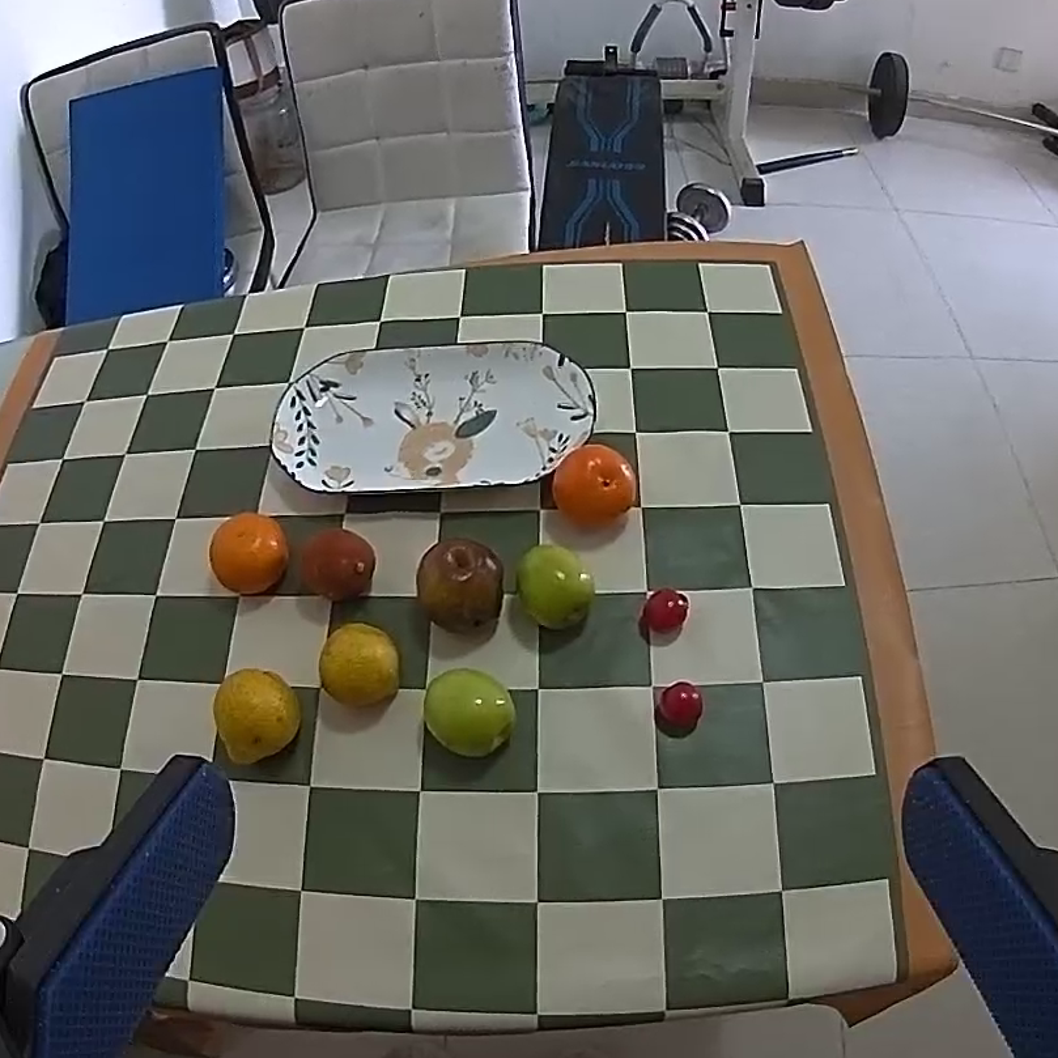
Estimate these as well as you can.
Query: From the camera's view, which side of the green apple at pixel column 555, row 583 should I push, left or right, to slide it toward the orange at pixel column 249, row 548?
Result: right
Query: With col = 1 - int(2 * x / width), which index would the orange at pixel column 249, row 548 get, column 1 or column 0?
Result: column 1
